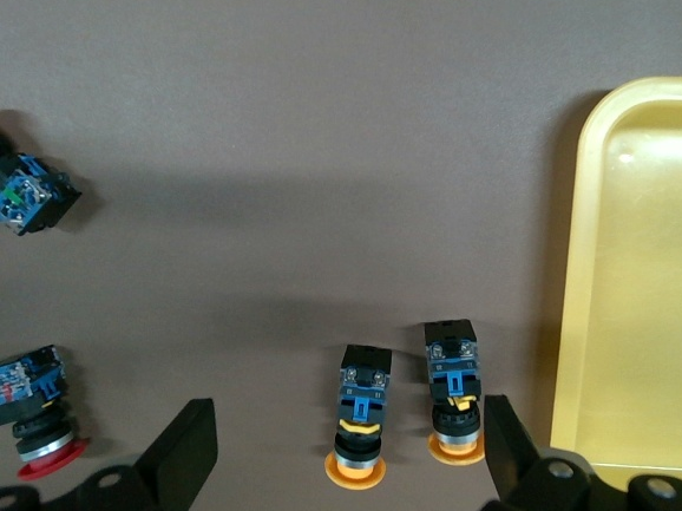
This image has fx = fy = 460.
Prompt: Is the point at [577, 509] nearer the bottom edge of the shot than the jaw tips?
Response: yes

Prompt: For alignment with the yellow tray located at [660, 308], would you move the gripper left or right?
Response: right

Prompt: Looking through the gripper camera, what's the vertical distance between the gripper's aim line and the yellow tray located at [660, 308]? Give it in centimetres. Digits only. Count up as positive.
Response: 0.4

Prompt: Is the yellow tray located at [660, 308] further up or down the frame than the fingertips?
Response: up

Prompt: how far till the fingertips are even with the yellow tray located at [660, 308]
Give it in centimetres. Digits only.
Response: 11.3

